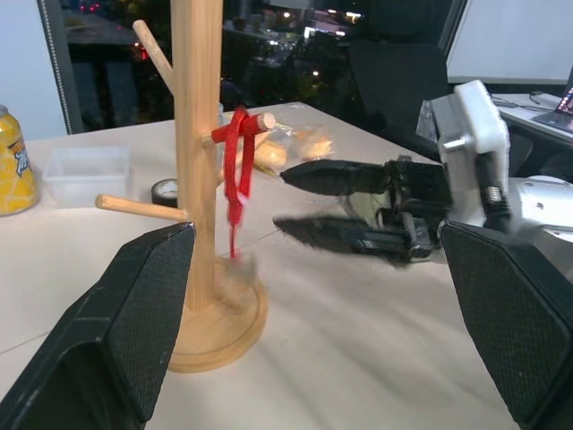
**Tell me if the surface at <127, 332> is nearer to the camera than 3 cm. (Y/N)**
N

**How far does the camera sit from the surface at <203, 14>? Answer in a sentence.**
The camera is 18.7 cm from the surface at <203, 14>.

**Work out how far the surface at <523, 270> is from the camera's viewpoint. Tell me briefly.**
Around 6.9 cm.

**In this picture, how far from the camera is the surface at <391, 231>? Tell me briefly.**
22.8 cm.

